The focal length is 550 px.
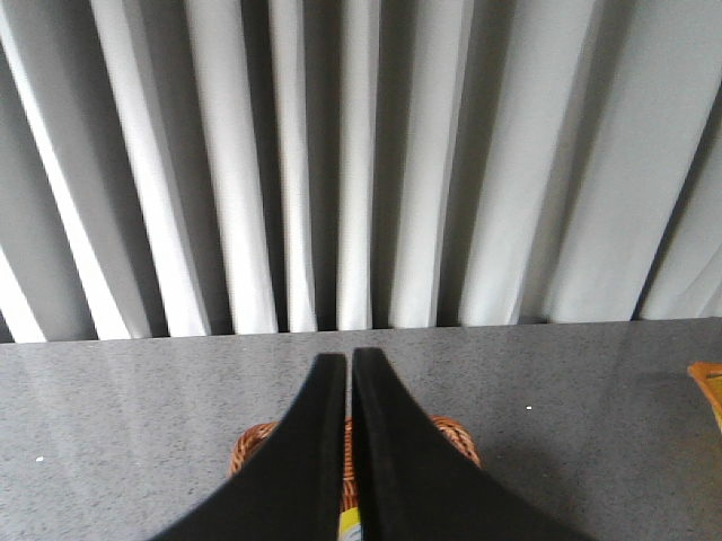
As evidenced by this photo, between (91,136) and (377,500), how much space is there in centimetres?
65.7

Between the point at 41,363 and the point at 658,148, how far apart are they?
82.4cm

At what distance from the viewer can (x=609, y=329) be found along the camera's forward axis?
0.795m

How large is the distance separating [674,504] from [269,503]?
2.135 feet

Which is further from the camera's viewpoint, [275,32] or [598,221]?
[598,221]

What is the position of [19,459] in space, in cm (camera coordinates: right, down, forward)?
(-37.8, 23.6, 61.6)

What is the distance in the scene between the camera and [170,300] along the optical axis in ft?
2.468

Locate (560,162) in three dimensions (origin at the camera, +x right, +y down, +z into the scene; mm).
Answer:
(249, -104, 697)

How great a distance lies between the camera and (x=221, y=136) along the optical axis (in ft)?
2.048

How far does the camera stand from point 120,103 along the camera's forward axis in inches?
23.29

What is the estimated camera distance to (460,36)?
1.862 feet

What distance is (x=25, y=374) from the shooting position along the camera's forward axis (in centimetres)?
71.6

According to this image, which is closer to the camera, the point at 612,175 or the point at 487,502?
the point at 487,502

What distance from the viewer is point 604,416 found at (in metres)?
0.671

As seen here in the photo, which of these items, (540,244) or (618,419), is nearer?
(618,419)

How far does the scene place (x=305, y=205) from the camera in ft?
2.229

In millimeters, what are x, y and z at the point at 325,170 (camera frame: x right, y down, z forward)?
(-45, -92, 681)

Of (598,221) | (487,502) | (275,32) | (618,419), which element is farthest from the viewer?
(598,221)

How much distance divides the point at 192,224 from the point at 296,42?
0.892 ft

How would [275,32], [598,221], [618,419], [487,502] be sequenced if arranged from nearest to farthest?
[487,502]
[275,32]
[618,419]
[598,221]

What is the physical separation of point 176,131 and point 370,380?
606mm

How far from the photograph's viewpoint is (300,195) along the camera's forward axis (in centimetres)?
66.8

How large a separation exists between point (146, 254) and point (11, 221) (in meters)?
0.156
